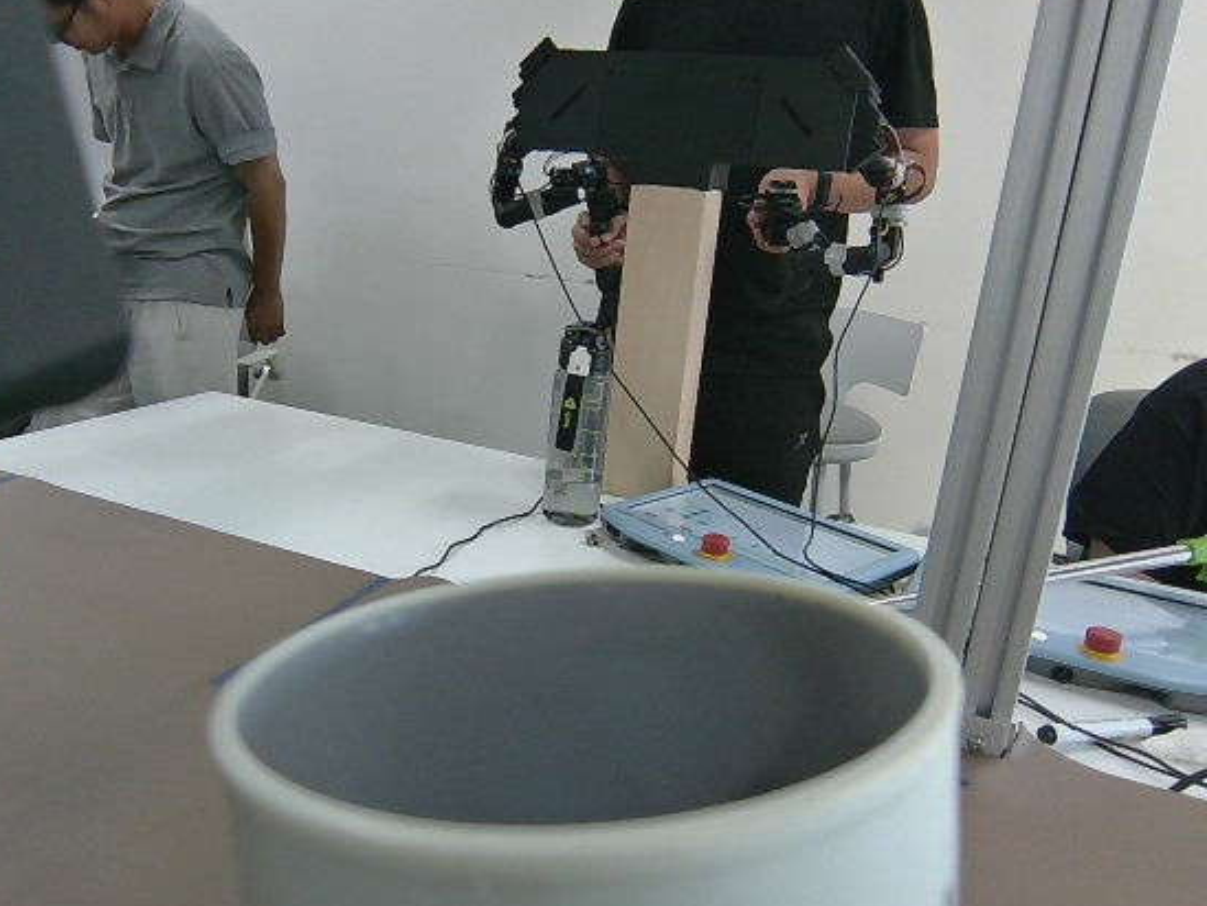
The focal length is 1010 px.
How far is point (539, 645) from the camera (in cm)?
15.3
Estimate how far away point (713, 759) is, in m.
0.15
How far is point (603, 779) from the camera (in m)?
0.15
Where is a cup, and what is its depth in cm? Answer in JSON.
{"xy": [667, 777], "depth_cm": 15.3}
